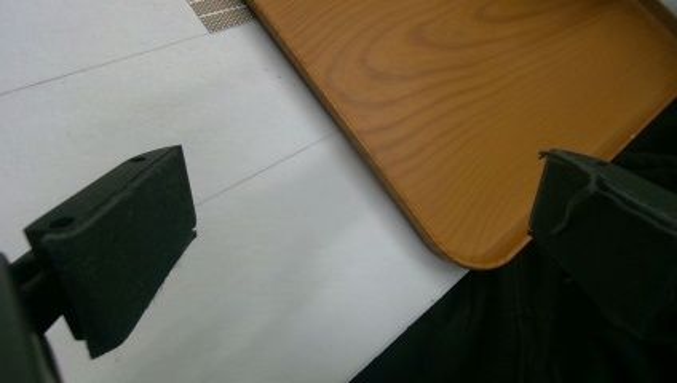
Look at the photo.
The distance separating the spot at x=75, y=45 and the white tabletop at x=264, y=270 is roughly 15.3 cm.
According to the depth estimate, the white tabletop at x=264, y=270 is 16.3 cm from the camera.
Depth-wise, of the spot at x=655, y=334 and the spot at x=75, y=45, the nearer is the spot at x=655, y=334.
